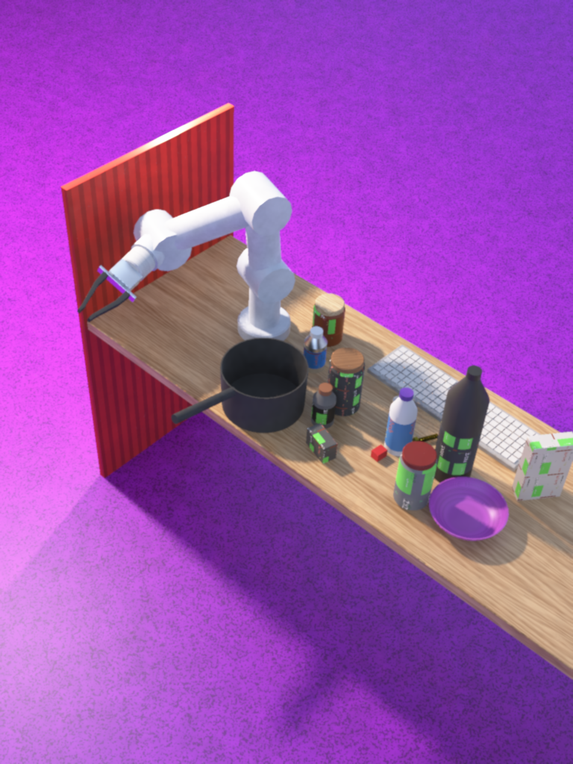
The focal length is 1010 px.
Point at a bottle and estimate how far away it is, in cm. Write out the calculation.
Location: (324, 406)
Opposite edges: (313, 404), (335, 406)
Span in the image = sqrt((335 - 313)^2 + (406 - 404)^2) = 22 px
Physical span: about 5.0 cm
Distance from the camera = focal length * physical span / span in the image = 1010 * 5.0 / 22 = 229.5 cm
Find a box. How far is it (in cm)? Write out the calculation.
Location: (321, 443)
Opposite edges: (309, 427), (333, 458)
Span in the image = sqrt((333 - 309)^2 + (458 - 427)^2) = 39 px
Physical span: about 8.6 cm
Distance from the camera = focal length * physical span / span in the image = 1010 * 8.6 / 39 = 222.7 cm
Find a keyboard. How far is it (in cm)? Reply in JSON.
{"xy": [431, 398], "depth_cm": 238.2}
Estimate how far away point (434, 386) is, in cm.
241.0
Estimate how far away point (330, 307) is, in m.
2.450
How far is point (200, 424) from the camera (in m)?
3.142
